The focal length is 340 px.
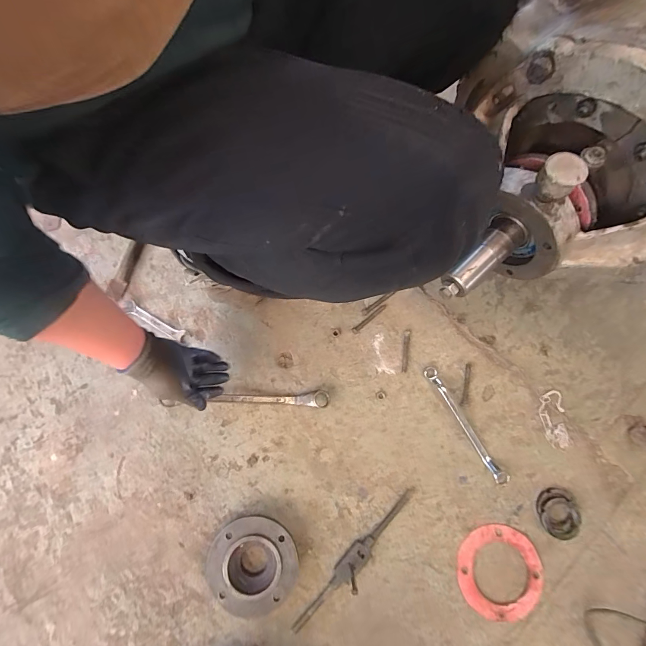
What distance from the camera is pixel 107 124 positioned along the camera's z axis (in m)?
0.287

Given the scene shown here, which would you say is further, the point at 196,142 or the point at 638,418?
the point at 638,418

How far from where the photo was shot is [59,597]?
59.4 centimetres

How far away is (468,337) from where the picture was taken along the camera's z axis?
0.699 m

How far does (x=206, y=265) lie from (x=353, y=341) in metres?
0.339

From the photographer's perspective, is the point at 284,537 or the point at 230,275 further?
the point at 284,537

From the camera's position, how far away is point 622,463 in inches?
25.80

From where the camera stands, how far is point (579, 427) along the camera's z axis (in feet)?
2.186

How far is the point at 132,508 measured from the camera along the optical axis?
24.67 inches

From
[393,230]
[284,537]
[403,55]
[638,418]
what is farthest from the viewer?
[638,418]

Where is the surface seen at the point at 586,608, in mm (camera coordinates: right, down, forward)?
(468, 507, 605)

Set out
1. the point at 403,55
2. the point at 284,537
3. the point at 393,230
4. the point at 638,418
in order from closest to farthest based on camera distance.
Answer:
1. the point at 393,230
2. the point at 403,55
3. the point at 284,537
4. the point at 638,418

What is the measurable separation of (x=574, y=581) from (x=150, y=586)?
76.2cm

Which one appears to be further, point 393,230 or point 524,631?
point 524,631

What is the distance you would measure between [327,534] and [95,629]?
1.394 ft

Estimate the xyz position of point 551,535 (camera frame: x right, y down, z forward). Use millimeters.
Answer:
(418, 388, 623)

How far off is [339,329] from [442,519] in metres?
0.406

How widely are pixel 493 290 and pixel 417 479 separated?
16.29 inches

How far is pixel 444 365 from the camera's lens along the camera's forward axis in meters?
0.689

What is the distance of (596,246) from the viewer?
1.412 feet

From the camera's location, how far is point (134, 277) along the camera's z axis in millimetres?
717

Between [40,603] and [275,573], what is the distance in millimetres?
415

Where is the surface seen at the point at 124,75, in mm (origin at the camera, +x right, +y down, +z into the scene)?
(-132, -165, 227)
